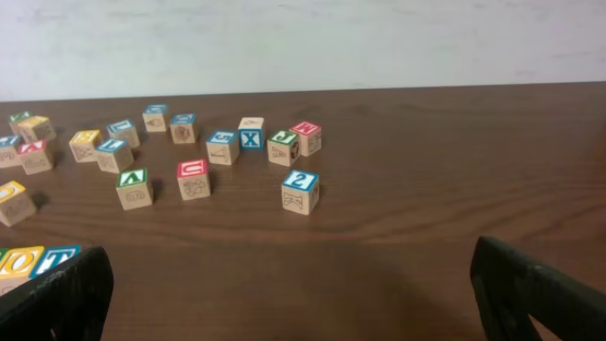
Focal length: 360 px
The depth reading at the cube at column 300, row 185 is 34 centimetres.
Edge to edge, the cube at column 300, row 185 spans 4 centimetres.
